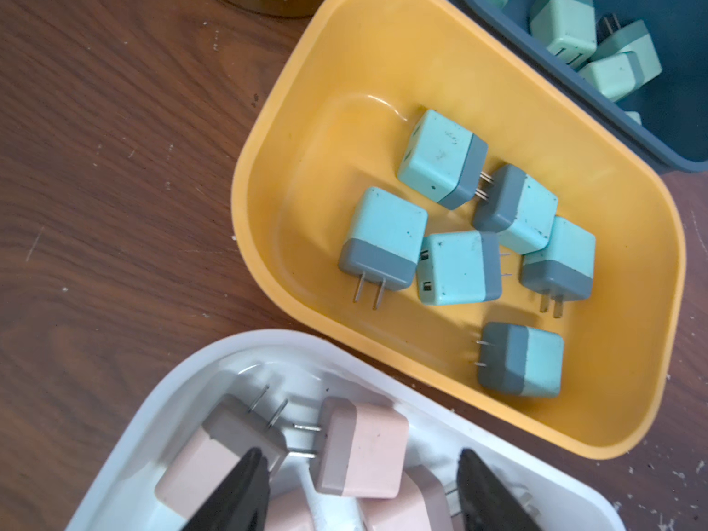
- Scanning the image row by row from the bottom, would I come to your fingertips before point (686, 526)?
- No.
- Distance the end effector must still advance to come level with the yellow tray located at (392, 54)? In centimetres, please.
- The yellow tray located at (392, 54) is 16.0 cm ahead.
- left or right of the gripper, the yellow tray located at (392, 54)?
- Confirmed: right.
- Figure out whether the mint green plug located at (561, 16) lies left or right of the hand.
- Pretty sure it's right.
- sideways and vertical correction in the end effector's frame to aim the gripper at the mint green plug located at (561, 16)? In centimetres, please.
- Aligning the claw with the mint green plug located at (561, 16) in the gripper's frame takes 15.2 cm to the right and 14.7 cm up.
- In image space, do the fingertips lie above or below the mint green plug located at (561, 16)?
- In the picture, the fingertips are below the mint green plug located at (561, 16).
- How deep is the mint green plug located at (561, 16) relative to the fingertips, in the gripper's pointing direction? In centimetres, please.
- 22.8 cm more.
